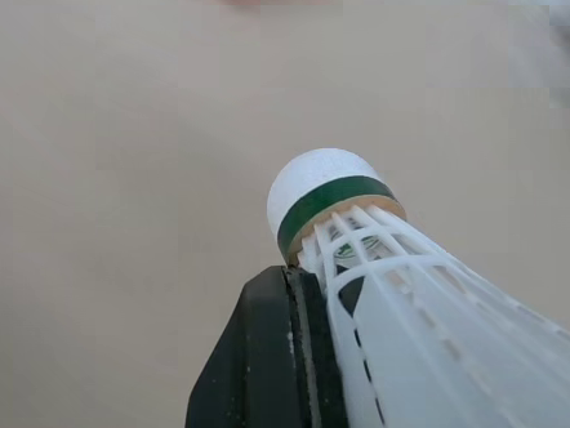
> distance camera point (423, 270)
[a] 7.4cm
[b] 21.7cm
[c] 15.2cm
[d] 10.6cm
a
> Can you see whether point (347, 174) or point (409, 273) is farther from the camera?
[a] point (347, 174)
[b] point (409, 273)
a
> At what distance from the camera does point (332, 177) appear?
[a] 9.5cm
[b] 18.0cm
a
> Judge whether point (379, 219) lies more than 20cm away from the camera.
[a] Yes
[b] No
b
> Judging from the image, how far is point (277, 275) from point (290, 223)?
2.1cm
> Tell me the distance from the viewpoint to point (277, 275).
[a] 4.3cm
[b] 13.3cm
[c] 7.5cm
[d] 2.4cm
c
